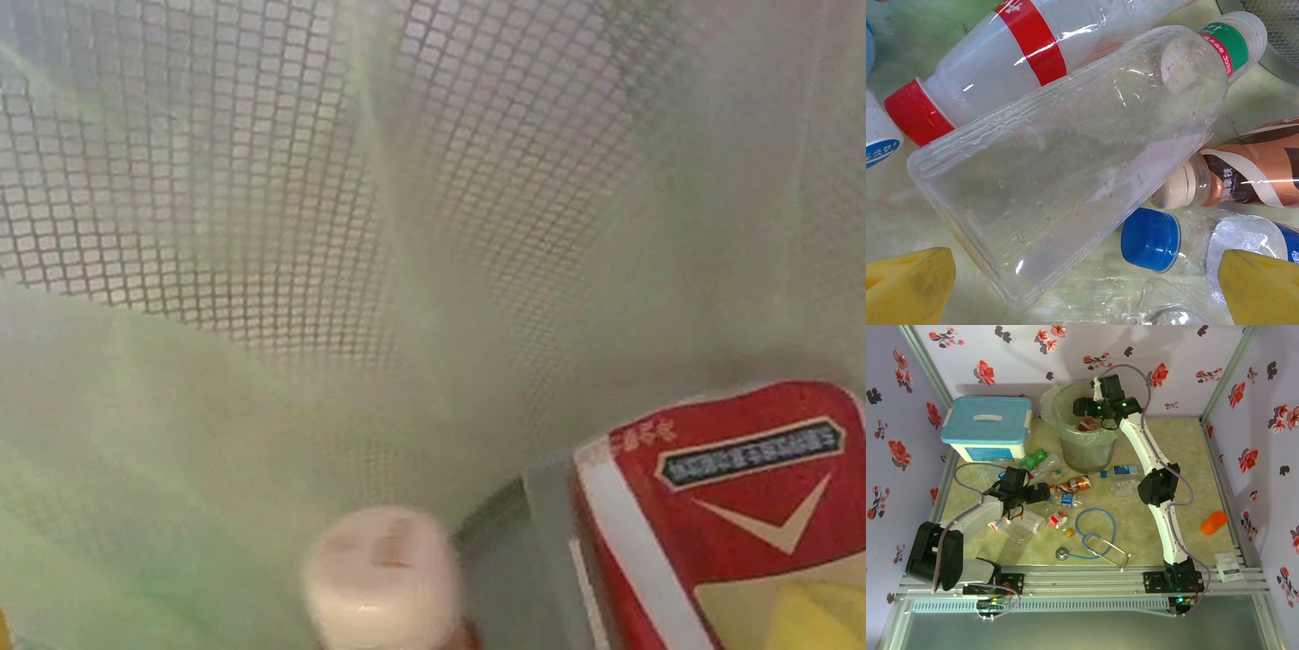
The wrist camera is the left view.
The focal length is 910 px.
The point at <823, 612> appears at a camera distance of 8.6 centimetres.
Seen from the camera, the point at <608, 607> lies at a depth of 20.3 centimetres.
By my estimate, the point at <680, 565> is 18.9 centimetres from the camera.
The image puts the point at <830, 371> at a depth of 19.6 centimetres.
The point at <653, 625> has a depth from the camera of 19.0 centimetres.
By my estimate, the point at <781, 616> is 9.4 centimetres from the camera.
